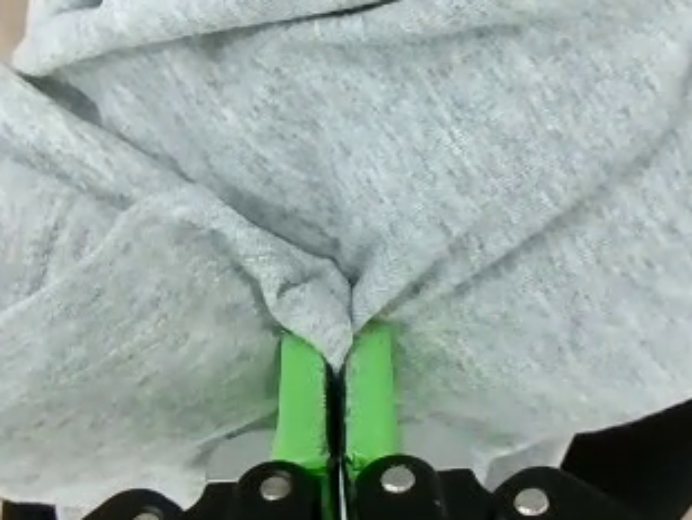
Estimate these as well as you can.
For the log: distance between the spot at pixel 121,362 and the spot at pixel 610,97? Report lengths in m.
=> 0.091 m
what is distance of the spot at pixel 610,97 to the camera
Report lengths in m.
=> 0.115 m
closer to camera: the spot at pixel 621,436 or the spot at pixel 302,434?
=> The spot at pixel 302,434
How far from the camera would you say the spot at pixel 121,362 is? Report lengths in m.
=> 0.135 m
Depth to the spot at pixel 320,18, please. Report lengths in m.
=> 0.122 m
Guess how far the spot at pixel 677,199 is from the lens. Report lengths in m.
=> 0.122 m
